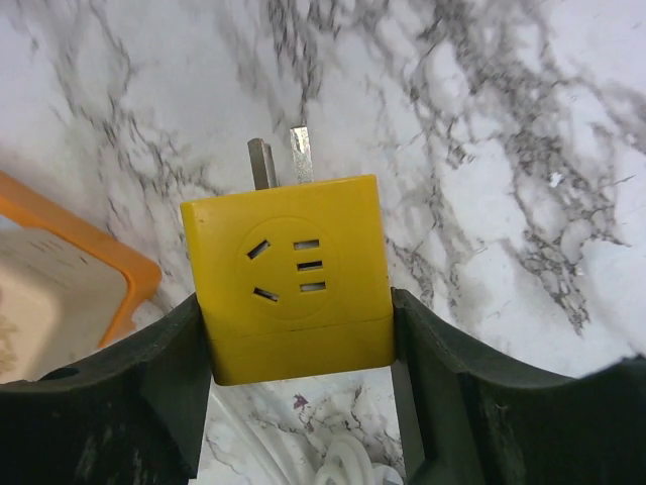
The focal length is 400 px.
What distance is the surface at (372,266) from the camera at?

0.116 m.

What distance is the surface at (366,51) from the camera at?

0.219 m.

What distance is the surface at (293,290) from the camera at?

0.117 m.

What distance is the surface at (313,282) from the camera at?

0.117 m.

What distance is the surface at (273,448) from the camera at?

0.240 m.

